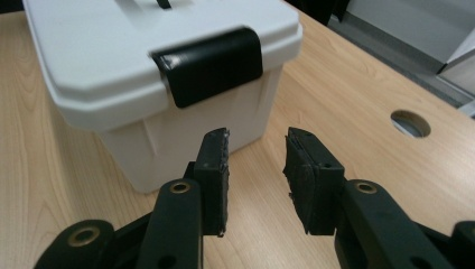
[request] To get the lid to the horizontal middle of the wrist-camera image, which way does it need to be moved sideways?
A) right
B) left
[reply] A)
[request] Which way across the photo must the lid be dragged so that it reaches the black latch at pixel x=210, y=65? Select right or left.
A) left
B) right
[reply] B)
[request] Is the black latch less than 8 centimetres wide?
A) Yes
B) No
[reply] A)
